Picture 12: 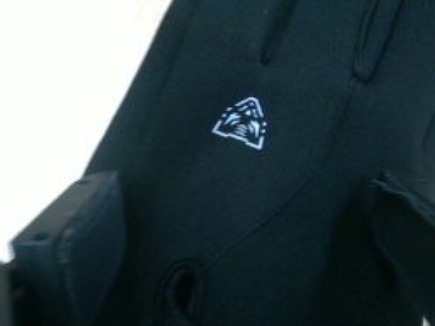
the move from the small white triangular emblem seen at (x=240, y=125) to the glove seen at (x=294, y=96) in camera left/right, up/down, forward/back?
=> 0.016 meters to the right; 0.009 meters up; 0.002 meters forward
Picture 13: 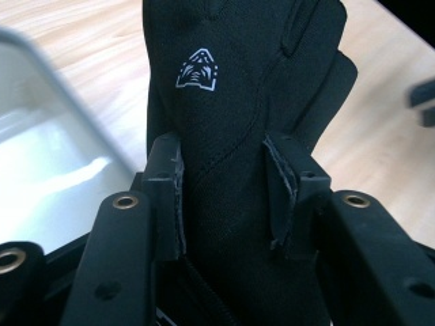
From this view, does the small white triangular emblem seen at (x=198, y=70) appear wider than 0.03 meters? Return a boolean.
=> false
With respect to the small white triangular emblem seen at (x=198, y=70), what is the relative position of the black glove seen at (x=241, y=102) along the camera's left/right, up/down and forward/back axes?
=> 0.013 meters to the right; 0.010 meters down; 0.000 meters back
